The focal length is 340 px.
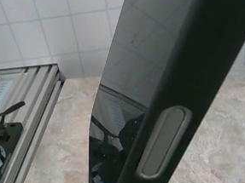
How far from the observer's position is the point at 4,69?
2.609 ft

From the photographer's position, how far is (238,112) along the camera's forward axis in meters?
0.555

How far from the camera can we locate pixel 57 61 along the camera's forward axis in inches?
30.44

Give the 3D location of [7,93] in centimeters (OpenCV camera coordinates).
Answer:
(-24.8, 0.5, 70.5)

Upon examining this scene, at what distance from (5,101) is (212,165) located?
43.3cm

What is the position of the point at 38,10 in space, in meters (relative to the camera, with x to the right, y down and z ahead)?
(-0.175, -0.168, 0.705)

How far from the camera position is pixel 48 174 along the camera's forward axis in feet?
1.625

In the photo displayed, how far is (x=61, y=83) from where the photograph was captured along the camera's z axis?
29.20 inches

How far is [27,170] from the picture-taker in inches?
20.24

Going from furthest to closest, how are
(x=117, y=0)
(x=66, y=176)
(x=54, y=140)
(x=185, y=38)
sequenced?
(x=117, y=0), (x=54, y=140), (x=66, y=176), (x=185, y=38)

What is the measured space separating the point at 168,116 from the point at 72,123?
542 millimetres

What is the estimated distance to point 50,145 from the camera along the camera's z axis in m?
0.548

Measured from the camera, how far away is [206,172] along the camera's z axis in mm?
460

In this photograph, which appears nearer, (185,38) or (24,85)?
(185,38)

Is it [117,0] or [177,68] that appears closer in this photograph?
[177,68]

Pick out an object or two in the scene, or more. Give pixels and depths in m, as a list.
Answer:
- black phone case (202,34): 0.054 m

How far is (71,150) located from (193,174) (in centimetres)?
19.5

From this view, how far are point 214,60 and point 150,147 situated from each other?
20 mm
